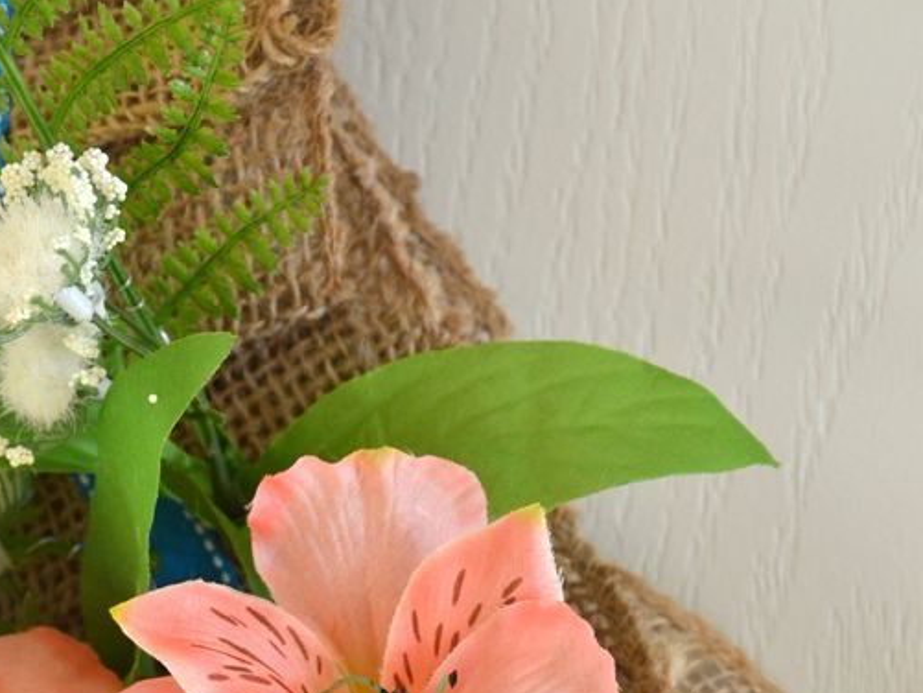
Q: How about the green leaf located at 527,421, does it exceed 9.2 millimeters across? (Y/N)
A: Y.
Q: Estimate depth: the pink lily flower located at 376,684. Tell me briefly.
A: Somewhere near 382 millimeters.
